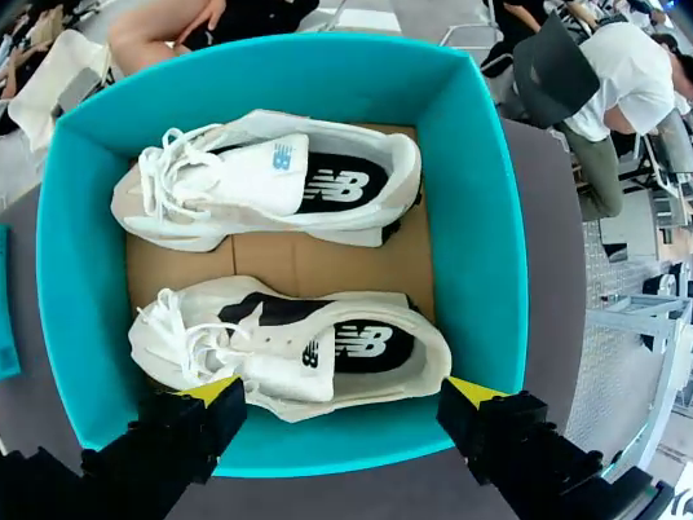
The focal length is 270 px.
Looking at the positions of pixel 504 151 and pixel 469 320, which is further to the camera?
pixel 469 320

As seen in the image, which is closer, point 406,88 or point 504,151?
point 504,151

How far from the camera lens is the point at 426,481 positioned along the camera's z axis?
281 millimetres

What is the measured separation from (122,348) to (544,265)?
548mm

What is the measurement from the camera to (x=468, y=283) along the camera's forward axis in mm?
220

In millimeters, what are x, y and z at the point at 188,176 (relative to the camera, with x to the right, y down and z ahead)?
(-119, -65, 175)

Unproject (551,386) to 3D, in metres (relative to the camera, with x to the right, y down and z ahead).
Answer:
(0.335, 0.195, 0.313)

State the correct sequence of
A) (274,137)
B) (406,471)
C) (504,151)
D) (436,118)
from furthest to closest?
(406,471), (436,118), (274,137), (504,151)

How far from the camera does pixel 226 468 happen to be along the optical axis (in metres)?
0.126

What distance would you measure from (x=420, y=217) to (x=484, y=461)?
0.254 meters

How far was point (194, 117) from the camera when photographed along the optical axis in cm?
21.0

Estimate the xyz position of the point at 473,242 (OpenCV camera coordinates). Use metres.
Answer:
(0.105, -0.016, 0.209)

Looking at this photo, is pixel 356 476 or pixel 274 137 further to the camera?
pixel 356 476

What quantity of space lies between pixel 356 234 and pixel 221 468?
22.1 cm

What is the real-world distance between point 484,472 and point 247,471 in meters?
0.145

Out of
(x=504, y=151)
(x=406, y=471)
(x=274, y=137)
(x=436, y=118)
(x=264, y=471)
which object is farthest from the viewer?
(x=406, y=471)

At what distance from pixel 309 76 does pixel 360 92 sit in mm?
53

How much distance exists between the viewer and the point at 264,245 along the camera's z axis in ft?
0.869

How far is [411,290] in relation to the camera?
0.926 feet

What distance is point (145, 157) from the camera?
163 mm

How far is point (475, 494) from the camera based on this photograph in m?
0.290

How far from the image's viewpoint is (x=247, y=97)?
204mm

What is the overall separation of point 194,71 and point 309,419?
11.77 inches
